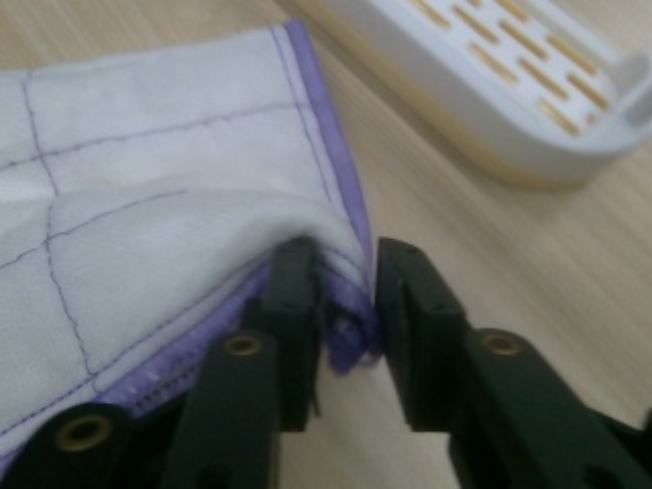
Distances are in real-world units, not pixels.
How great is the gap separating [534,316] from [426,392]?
0.082 meters

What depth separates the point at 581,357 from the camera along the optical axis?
0.139 metres

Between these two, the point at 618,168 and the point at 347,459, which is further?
the point at 618,168

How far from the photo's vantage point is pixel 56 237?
11.3cm

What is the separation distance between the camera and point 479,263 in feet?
0.480

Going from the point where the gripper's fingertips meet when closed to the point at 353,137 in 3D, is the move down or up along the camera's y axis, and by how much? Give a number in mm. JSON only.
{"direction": "up", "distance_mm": 44}

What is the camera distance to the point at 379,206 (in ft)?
0.491

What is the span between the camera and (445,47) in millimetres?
161

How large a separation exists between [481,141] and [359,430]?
0.325ft

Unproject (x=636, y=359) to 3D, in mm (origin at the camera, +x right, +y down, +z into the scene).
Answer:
(96, 36, 141)

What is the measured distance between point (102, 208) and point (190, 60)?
7.2 centimetres

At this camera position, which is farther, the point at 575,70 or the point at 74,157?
the point at 575,70

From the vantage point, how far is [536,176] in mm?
148

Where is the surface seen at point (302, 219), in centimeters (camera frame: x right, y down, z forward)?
(-0.6, -0.6, 10.3)

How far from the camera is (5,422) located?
0.092 metres

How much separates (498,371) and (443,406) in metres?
0.017

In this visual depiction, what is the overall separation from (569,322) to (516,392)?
0.320 feet

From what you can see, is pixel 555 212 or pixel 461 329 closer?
pixel 461 329

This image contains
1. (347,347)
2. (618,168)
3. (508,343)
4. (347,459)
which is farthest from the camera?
(618,168)

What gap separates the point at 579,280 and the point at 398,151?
0.073 meters

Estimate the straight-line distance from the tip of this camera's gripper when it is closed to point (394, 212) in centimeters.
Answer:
4.5

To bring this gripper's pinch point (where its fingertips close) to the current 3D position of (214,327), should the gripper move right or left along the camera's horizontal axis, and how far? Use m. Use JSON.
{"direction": "left", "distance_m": 0.029}

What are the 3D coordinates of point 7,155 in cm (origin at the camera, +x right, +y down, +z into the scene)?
(-10.5, -2.9, 14.0)

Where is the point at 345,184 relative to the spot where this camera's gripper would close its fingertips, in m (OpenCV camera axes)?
(0.003, -0.025, 0.026)

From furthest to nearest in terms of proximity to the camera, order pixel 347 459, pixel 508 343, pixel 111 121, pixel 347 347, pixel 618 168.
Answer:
1. pixel 618 168
2. pixel 111 121
3. pixel 347 459
4. pixel 347 347
5. pixel 508 343

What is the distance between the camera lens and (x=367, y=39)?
158 mm

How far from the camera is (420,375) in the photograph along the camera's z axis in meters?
0.075
